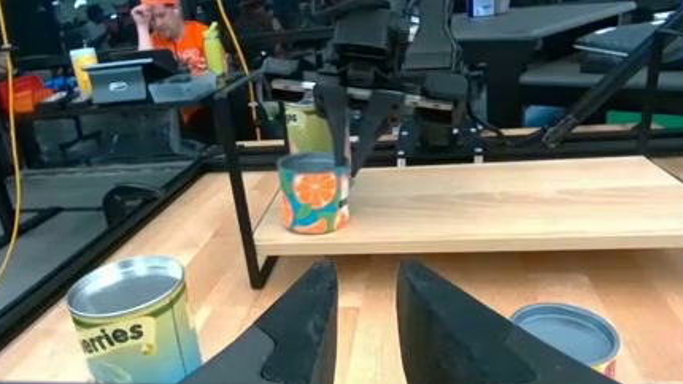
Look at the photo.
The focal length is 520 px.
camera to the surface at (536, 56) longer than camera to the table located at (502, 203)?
Yes.

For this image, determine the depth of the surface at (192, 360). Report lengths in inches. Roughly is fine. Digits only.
13

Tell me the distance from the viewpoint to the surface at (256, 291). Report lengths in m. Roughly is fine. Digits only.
0.47

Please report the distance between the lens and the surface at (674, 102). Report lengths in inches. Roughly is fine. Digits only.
34

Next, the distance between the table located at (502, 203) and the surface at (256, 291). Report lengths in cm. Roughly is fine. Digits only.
25

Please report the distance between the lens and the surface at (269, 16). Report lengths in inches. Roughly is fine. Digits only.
134

